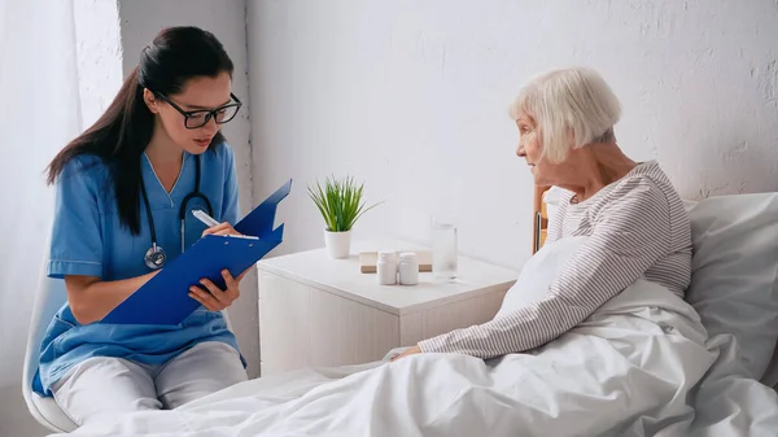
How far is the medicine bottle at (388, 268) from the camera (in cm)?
211.5
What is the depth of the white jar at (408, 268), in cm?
210.7
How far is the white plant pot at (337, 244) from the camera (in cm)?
238.3
